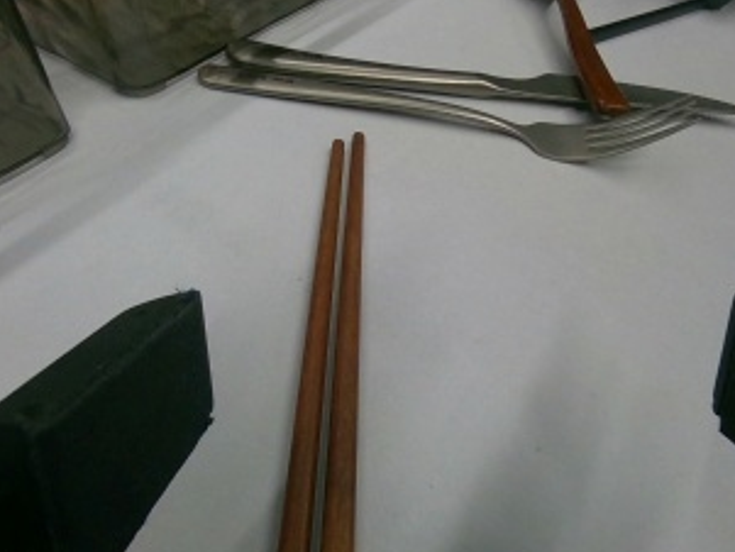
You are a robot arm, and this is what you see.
[INFO] the point at (731, 94) depth: 24.4 centimeters.
[INFO] the point at (355, 328) depth: 14.7 centimeters.
[INFO] the point at (42, 179) depth: 17.8 centimeters.
[INFO] the point at (716, 462) depth: 13.0 centimeters.
[INFO] the point at (511, 30) depth: 26.3 centimeters.
